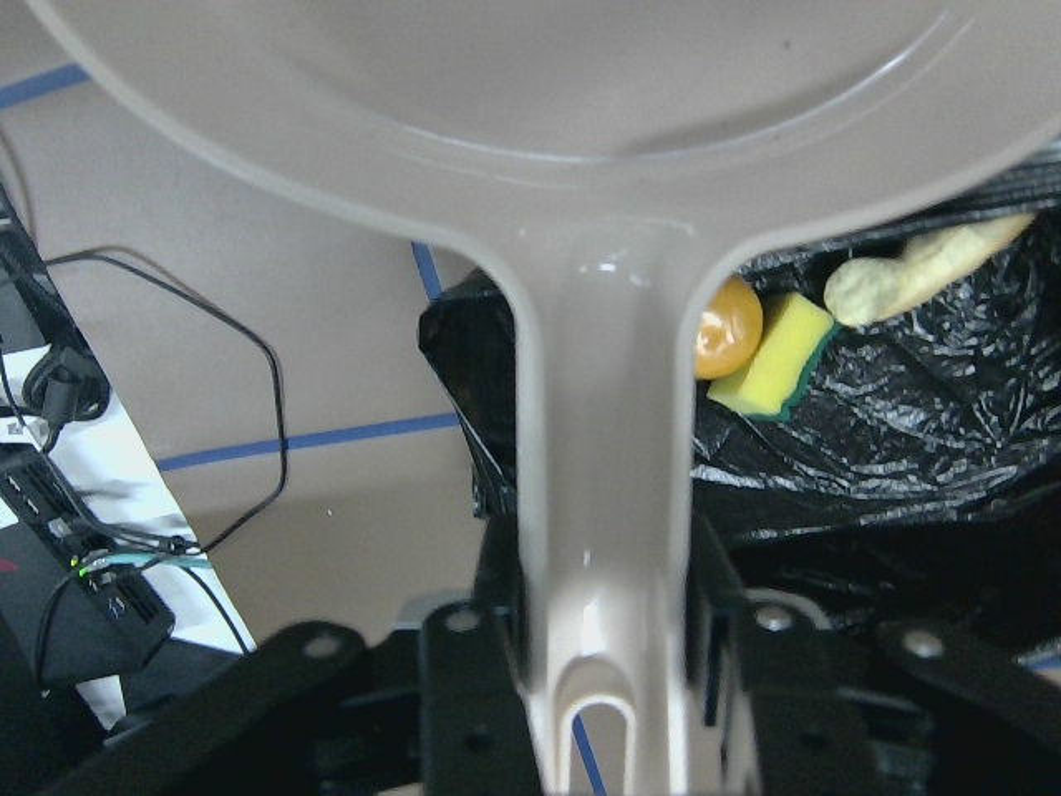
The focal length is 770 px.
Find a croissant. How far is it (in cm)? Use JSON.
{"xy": [910, 274], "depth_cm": 35.6}
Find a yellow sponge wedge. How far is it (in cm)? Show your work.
Position in the image: (771, 350)
Endpoints: (739, 413), (811, 304)
Apparent span = √((811 - 739)² + (413 - 304)²) = 131 px
Physical span ≈ 7.0 cm
Distance from the camera = focal length × physical span / apparent span = 770 × 7.0 / 131 = 41.1 cm
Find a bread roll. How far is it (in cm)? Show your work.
Position in the image: (726, 327)
Endpoints: (719, 379), (742, 281)
Apparent span = √((742 - 719)² + (379 - 281)²) = 101 px
Physical span ≈ 5.3 cm
Distance from the camera = focal length × physical span / apparent span = 770 × 5.3 / 101 = 40.4 cm
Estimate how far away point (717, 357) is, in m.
0.39
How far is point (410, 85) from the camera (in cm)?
16.8
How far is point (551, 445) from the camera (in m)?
0.14
